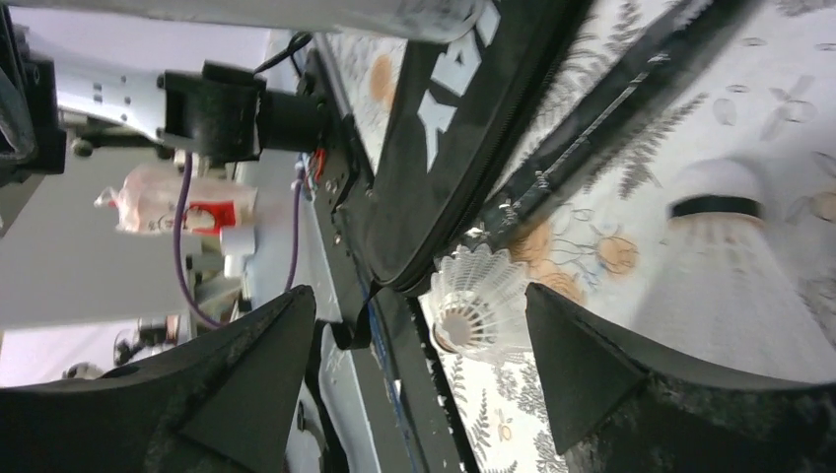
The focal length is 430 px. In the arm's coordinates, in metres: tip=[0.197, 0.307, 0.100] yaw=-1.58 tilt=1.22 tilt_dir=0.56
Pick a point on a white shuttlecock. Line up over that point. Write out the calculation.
White shuttlecock: pixel (480, 283)
Spot straight below the gripper: (588, 282)
Error right in the picture ≈ -0.053 m
Error up in the picture ≈ -0.002 m
Picture right, in the arm's axes = (cos(yaw), sin(yaw)) = (cos(-1.58), sin(-1.58)) = (-0.009, -1.000)
Picture up, in the arm's axes = (-sin(yaw), cos(yaw)) = (1.000, -0.009)
Move = error right * picture right + error up * picture up = -0.053 * (-0.009, -1.000) + (-0.002) * (1.000, -0.009) = (-0.002, 0.053) m
New position = tip + move = (0.197, 0.307) + (-0.002, 0.053) = (0.195, 0.360) m
Length of the move = sqrt((-0.002)^2 + 0.053^2) = 0.053 m
Lined up before the move (within 0.02 m)? 0.053 >= 0.02, so no
